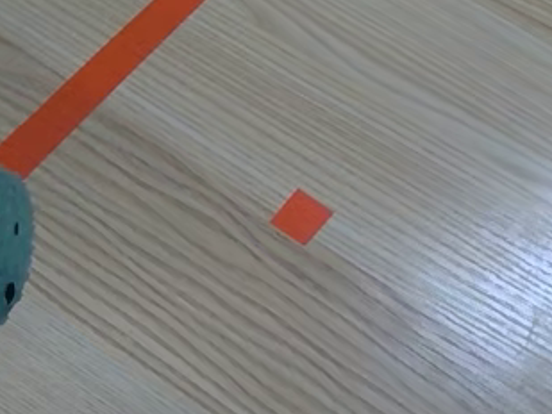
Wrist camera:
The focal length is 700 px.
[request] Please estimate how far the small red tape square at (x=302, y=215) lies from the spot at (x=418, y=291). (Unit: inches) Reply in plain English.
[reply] Straight-line distance, the small red tape square at (x=302, y=215) to the spot at (x=418, y=291): 2.4 in.
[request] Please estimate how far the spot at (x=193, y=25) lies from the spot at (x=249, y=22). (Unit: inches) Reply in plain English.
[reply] Straight-line distance, the spot at (x=193, y=25) to the spot at (x=249, y=22): 1.1 in.
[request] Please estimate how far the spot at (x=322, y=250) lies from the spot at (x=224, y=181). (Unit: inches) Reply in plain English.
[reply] Straight-line distance, the spot at (x=322, y=250) to the spot at (x=224, y=181): 2.1 in.
